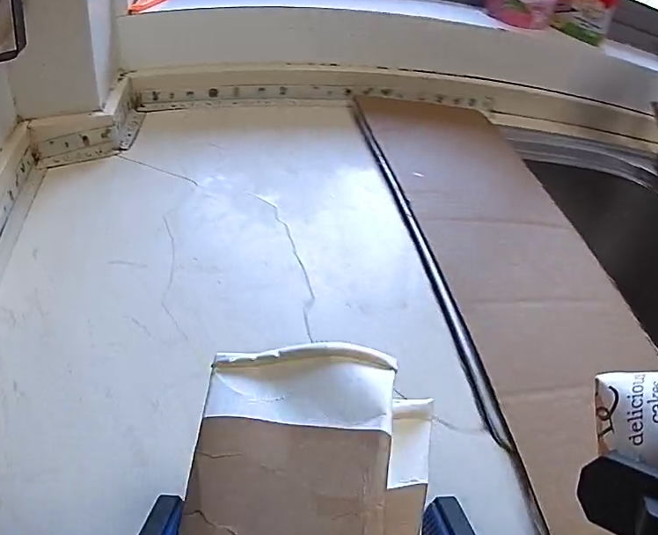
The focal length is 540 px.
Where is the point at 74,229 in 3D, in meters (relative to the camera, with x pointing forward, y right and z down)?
(0.408, -0.204, -0.038)

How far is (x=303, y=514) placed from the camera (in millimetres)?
89

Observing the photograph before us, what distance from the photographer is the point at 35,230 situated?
40.3 centimetres

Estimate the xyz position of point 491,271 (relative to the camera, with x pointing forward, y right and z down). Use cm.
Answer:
(40.3, 12.3, 0.0)

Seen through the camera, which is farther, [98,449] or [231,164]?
[231,164]

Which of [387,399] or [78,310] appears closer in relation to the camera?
[387,399]

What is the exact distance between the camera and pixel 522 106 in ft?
2.196

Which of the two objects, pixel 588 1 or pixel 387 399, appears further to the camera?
pixel 588 1

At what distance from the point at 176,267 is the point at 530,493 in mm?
279

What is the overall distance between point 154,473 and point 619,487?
23.0 centimetres

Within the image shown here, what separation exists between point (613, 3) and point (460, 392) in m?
0.619

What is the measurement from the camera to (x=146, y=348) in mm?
324

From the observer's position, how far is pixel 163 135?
0.530 m

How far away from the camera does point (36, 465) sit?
25.3 cm

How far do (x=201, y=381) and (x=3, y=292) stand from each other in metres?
0.176

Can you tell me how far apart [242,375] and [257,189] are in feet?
1.172

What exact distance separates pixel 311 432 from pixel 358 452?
0.035ft

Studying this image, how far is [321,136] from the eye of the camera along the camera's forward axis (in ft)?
1.806

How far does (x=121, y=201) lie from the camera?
0.440m

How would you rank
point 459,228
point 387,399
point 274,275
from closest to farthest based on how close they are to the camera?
point 387,399 → point 274,275 → point 459,228

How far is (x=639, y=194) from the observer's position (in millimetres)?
642

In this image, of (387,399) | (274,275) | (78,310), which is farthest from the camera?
(274,275)

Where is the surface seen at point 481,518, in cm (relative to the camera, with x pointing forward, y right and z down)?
(26.0, 8.4, 13.1)
